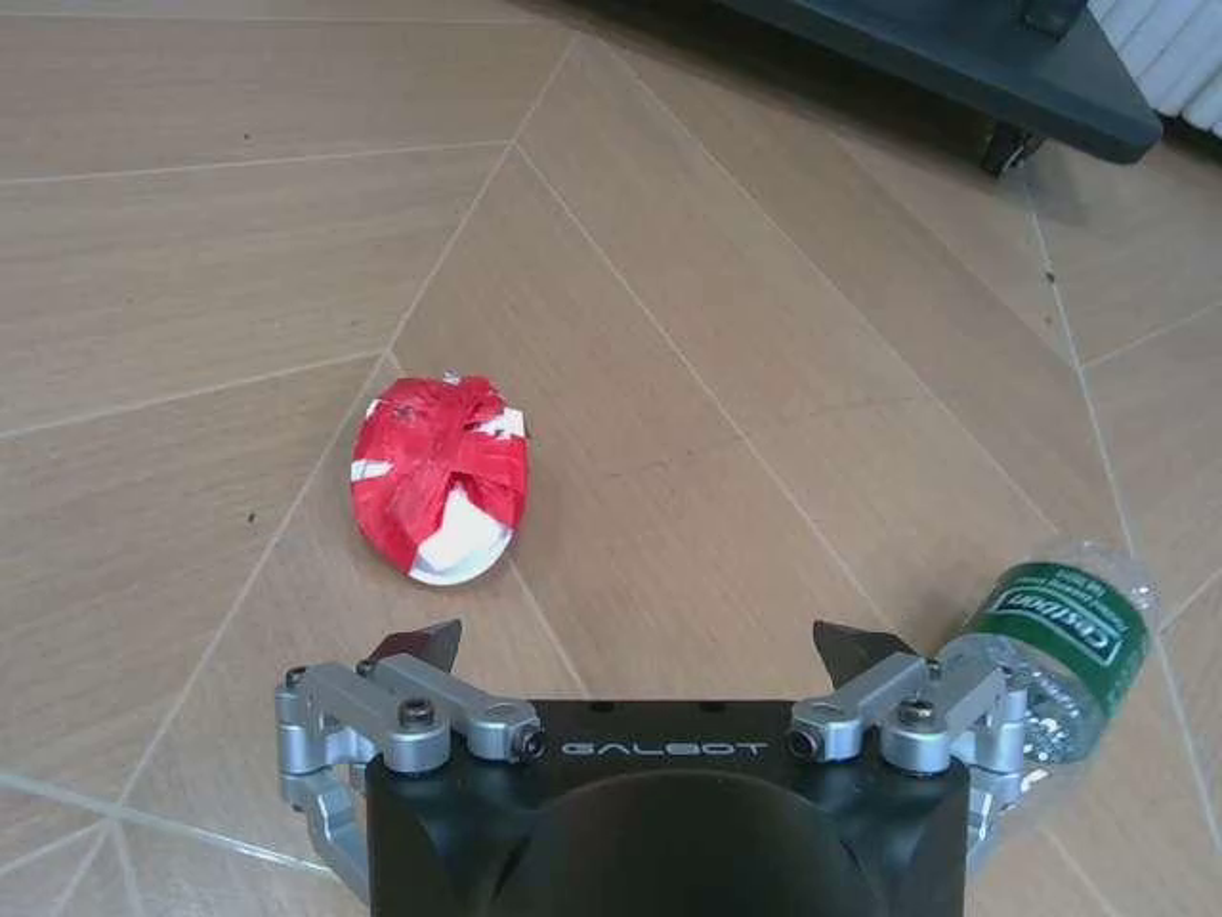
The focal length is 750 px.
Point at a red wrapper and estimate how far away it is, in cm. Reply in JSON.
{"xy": [442, 476], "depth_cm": 27.1}
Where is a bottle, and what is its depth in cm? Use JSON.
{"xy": [1054, 640], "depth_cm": 27.9}
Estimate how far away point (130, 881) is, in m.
0.206
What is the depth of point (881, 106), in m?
0.666
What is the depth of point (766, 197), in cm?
51.7
